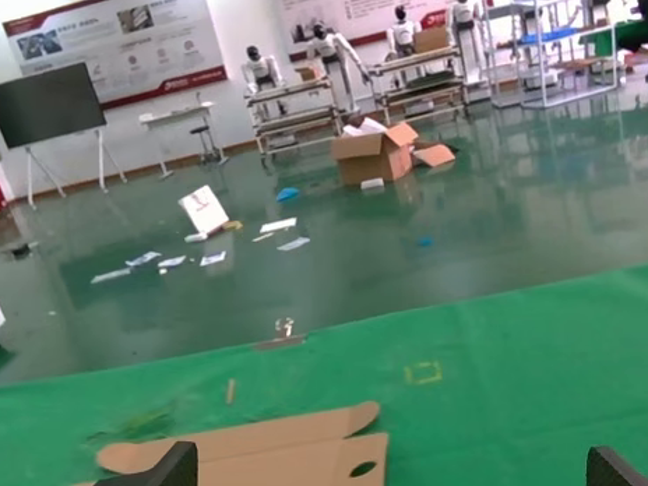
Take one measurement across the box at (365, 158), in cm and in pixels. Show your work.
Physical span ≈ 60.7 cm
Endpoints: (338, 165), (409, 149)
Apparent span = √((409 - 338)² + (165 - 149)²) = 73 px
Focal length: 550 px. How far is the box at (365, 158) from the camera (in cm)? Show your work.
Distance = focal length × physical span / apparent span = 550 × 60.7 / 73 = 457.3 cm
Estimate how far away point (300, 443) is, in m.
0.55
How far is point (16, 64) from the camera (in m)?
7.15
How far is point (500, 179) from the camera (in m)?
4.14
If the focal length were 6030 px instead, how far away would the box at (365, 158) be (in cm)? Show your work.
Distance = focal length × physical span / apparent span = 6030 × 60.7 / 73 = 5014.0 cm
